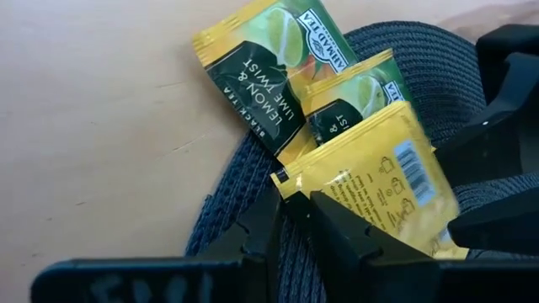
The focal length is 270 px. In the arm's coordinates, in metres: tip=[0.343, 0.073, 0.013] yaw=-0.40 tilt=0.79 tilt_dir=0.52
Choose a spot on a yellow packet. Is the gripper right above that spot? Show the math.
Yellow packet: at (380, 185)
Going straight down, the gripper lands at: (297, 201)
Offset right in the image ≈ 0.035 m
Offset up in the image ≈ 0.007 m
Image right, in the arm's axes = (cos(yaw), sin(yaw)) = (cos(-0.40), sin(-0.40)) = (0.921, -0.389)
Image up, in the arm's axes = (-sin(yaw), cos(yaw)) = (0.389, 0.921)
Move = offset right × image right + offset up × image up = 0.035 × (0.921, -0.389) + 0.007 × (0.389, 0.921) = (0.035, -0.007) m
Target = tip + move = (0.343, 0.073) + (0.035, -0.007) = (0.378, 0.066) m
Length of the move = √(0.035² + (-0.007)²) = 0.036 m
Lined up (within 0.02 m)? 0.036 ≥ 0.02, so no
